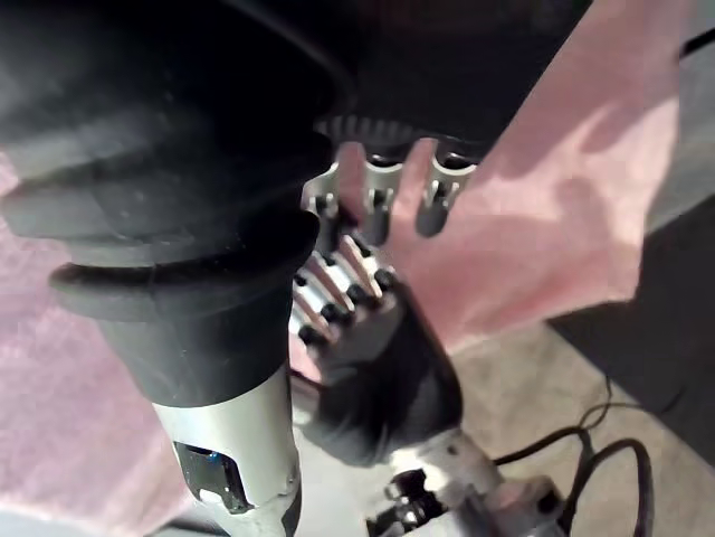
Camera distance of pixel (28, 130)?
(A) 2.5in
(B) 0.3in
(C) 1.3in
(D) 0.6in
(A)
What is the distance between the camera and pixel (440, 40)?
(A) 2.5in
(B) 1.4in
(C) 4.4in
(A)
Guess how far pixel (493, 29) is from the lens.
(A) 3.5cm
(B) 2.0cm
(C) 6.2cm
(C)
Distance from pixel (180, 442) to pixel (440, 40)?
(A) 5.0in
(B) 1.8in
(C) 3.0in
(A)
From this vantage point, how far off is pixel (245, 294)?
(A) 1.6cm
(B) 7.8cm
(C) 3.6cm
(B)
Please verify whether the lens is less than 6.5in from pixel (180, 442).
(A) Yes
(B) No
(A)
